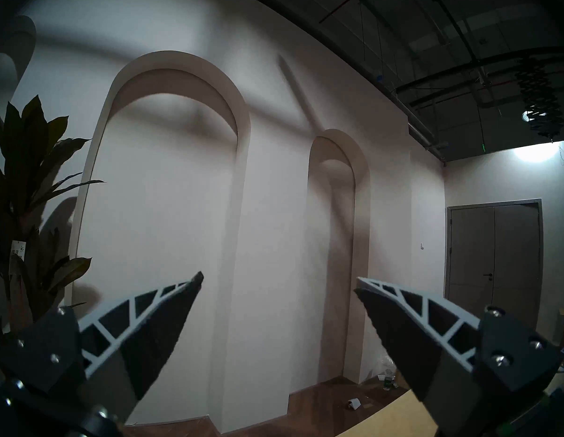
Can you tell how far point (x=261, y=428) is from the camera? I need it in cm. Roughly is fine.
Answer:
124
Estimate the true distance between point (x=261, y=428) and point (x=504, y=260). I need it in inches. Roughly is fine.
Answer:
158
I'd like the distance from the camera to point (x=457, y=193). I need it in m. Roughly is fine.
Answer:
3.78
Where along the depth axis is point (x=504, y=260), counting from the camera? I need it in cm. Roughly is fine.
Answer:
294
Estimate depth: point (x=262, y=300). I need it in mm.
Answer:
1382
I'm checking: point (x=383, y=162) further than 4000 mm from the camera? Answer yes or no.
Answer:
no
